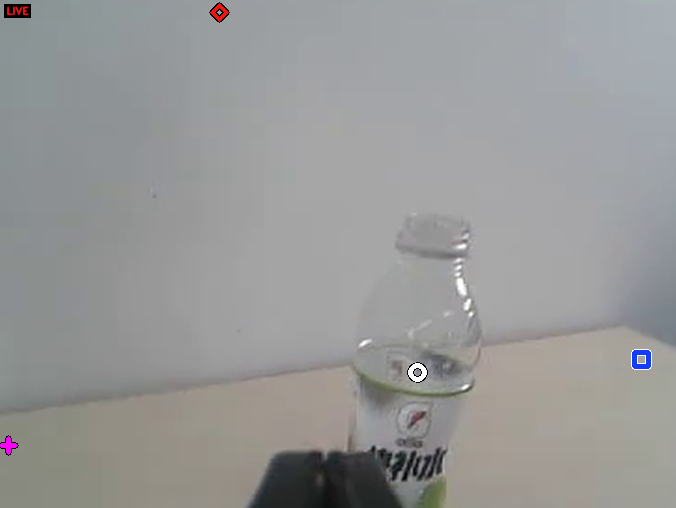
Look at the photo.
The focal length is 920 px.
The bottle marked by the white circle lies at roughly 0.492m from the camera.
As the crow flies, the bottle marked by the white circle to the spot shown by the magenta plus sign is 0.318m.
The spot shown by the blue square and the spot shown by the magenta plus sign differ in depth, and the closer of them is the spot shown by the magenta plus sign.
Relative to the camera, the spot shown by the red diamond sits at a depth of 0.669m.
